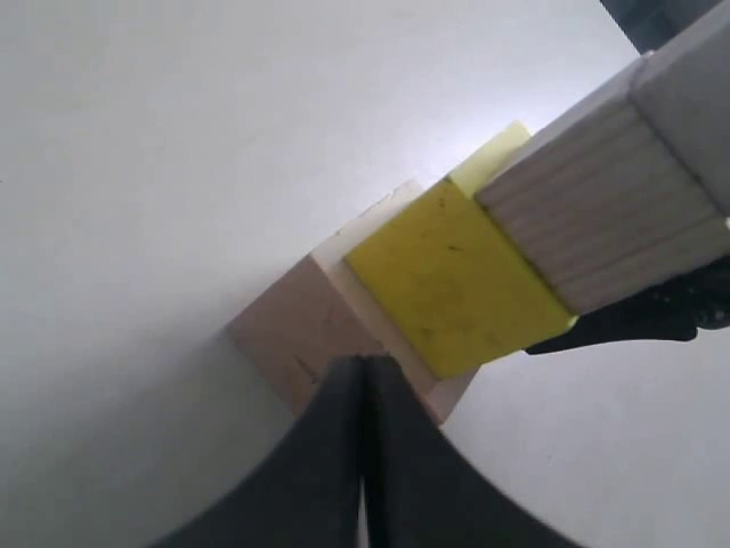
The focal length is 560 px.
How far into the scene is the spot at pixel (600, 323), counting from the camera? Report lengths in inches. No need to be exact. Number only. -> 8
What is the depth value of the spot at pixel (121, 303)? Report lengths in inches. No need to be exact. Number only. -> 9
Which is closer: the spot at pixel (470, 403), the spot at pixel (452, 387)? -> spot at pixel (452, 387)
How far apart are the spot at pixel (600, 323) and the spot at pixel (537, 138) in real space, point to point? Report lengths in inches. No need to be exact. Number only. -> 3
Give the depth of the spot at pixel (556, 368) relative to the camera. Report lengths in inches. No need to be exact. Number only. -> 15
